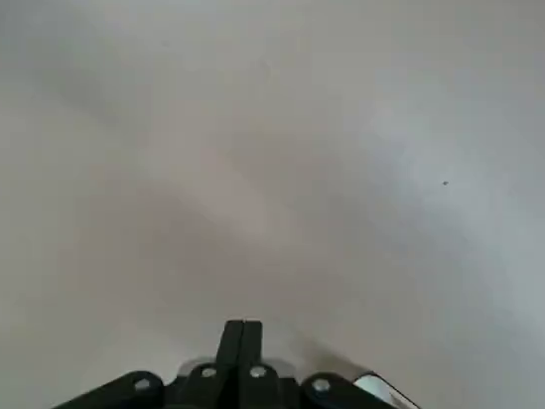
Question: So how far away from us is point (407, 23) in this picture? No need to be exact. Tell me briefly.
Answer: Approximately 285 mm.

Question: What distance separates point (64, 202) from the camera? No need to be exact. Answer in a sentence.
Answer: Point (64, 202) sits about 326 mm away.

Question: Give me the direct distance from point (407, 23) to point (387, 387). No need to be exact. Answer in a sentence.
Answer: They're about 356 mm apart.

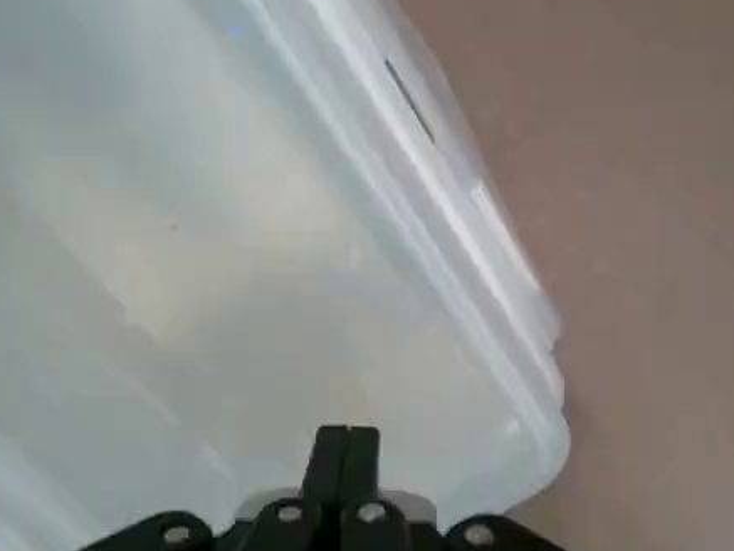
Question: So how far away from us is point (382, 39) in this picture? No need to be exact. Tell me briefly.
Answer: Approximately 149 mm.

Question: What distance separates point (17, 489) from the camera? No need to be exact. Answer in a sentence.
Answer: Point (17, 489) sits about 301 mm away.

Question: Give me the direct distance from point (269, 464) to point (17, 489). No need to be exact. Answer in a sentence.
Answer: They're about 113 mm apart.

